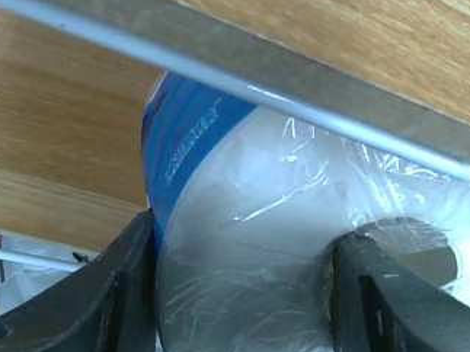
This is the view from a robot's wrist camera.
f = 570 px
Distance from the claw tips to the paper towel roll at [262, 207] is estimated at 2.9 cm.
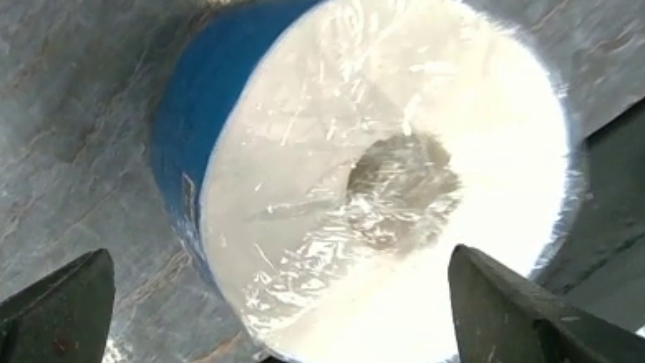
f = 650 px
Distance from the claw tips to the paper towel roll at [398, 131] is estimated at 5.0 cm.
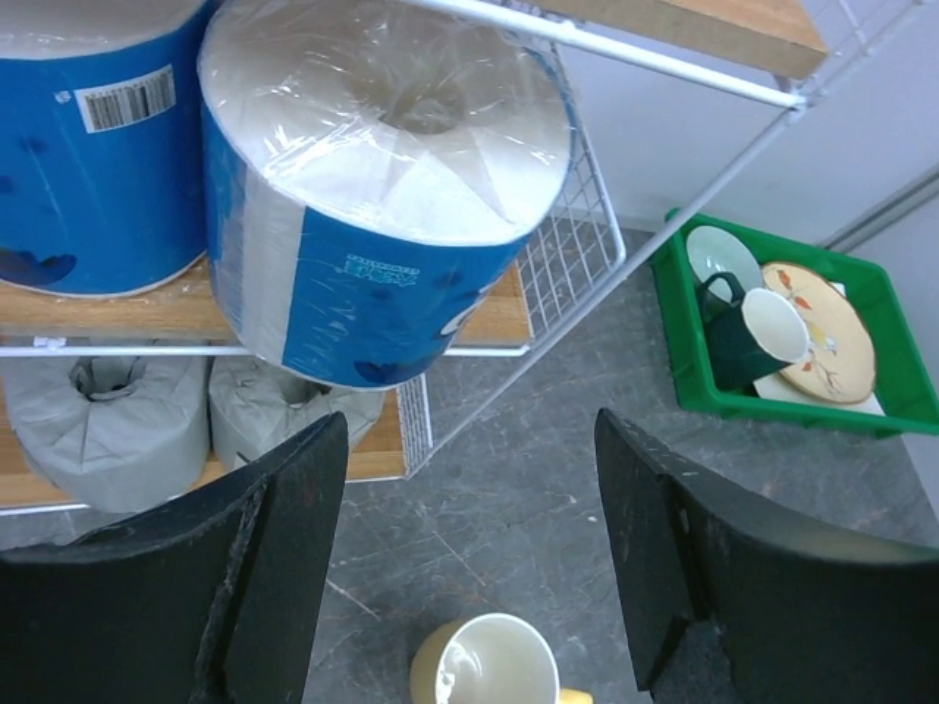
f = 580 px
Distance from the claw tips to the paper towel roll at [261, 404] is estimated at 22.7 cm.
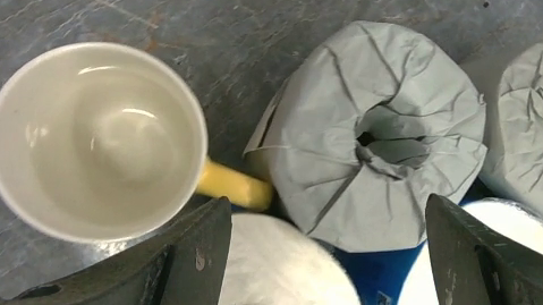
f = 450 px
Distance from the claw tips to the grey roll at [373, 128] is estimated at 9.3 cm.
